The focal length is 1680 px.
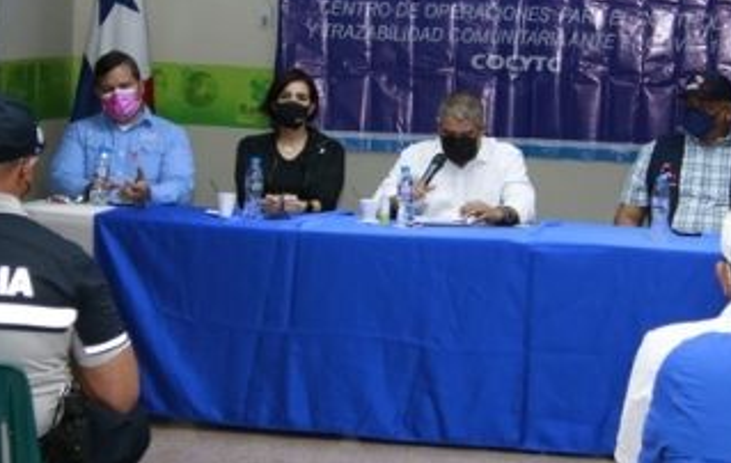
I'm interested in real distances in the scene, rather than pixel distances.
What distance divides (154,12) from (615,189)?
2543 millimetres

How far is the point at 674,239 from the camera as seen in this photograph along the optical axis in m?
5.83

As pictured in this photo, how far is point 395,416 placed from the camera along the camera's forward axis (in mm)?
5911

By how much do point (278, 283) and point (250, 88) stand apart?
295 centimetres

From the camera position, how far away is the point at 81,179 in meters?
6.42

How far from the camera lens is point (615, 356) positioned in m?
5.71

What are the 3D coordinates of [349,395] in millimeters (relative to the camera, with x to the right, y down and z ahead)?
(-56, 575, 5919)

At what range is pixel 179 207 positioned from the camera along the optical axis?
20.5 ft

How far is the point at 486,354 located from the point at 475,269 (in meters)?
0.30

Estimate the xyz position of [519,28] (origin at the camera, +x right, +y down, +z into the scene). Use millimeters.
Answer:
(762, -1007, 8318)

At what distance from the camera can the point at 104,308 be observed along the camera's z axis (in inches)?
137

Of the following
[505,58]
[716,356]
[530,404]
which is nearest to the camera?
[716,356]

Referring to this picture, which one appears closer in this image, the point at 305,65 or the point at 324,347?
the point at 324,347

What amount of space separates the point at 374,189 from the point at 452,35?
0.90 meters

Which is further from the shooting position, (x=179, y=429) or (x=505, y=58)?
(x=505, y=58)

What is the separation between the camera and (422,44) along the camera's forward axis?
27.5 feet

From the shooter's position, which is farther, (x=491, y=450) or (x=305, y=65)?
(x=305, y=65)

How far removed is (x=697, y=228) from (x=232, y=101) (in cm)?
304

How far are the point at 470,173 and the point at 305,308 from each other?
2.96ft

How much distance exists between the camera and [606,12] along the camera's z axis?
27.0ft

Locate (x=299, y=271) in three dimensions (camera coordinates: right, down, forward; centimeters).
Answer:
(-23, 14, 586)

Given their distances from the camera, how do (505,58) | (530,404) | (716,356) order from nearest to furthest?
(716,356)
(530,404)
(505,58)

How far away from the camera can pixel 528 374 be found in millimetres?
5813
